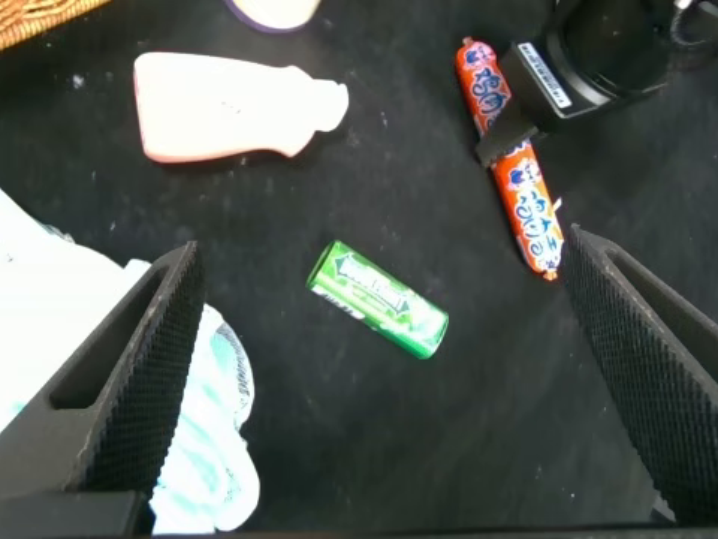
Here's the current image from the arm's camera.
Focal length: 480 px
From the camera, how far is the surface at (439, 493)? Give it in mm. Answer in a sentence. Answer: The surface at (439, 493) sits 268 mm from the camera.
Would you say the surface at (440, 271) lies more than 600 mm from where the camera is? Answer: no
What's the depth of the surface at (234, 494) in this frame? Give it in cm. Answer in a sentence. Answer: The surface at (234, 494) appears at a camera distance of 15.9 cm.
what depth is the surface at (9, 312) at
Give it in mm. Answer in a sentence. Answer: Looking through the camera, the surface at (9, 312) is about 139 mm away.
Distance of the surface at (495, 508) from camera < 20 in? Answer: yes
